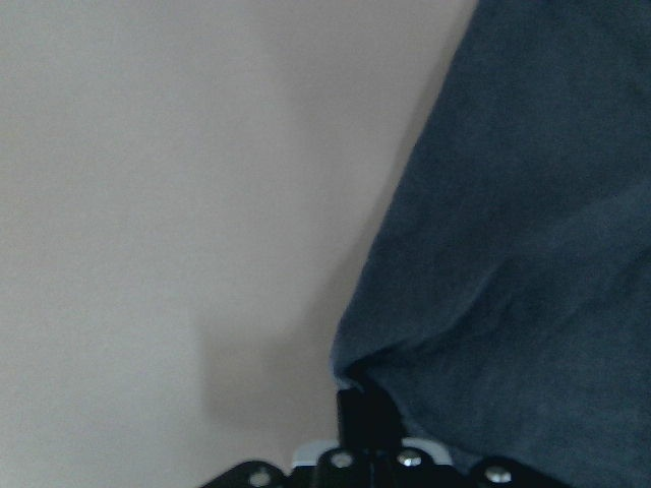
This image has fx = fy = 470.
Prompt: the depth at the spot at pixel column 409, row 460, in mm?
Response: 111 mm

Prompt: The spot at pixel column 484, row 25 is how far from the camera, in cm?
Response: 17.7 cm

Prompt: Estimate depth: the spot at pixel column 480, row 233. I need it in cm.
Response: 17.7 cm

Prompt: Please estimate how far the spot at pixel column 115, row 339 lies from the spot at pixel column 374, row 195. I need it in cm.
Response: 11.2 cm

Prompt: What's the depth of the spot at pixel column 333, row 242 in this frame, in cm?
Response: 18.3 cm

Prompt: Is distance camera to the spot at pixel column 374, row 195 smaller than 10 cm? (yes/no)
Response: no

